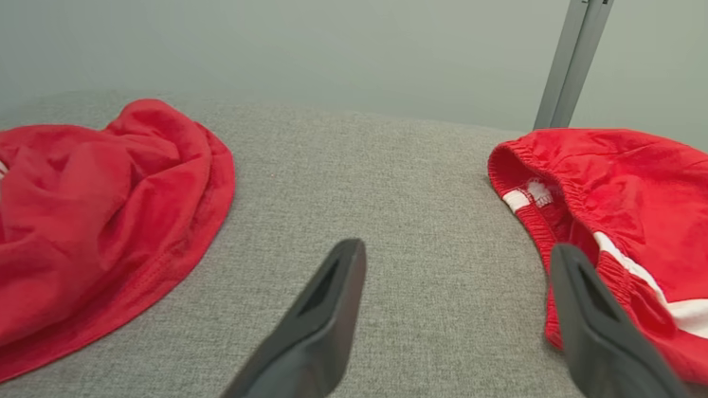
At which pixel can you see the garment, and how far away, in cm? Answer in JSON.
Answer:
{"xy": [689, 240], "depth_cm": 26.8}

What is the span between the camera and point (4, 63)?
67.0 cm

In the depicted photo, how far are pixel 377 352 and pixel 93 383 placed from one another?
0.115 m

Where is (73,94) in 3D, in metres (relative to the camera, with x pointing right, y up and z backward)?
(-0.230, 0.086, -0.434)

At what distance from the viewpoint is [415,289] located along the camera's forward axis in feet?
0.802

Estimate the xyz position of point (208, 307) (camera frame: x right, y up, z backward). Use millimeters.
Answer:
(-68, -52, -230)

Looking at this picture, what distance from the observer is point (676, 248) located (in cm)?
26.1

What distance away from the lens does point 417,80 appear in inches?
27.24

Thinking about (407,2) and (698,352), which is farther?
(407,2)

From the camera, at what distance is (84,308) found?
219 millimetres

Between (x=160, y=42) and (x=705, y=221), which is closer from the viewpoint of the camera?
(x=705, y=221)

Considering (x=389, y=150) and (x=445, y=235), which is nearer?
(x=445, y=235)

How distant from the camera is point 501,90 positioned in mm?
701

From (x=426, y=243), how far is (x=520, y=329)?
3.07 inches

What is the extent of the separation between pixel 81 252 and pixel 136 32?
52.8cm

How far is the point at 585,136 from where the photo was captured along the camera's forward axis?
338 mm

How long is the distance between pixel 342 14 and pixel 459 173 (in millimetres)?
380

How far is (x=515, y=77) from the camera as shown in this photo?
69.0cm
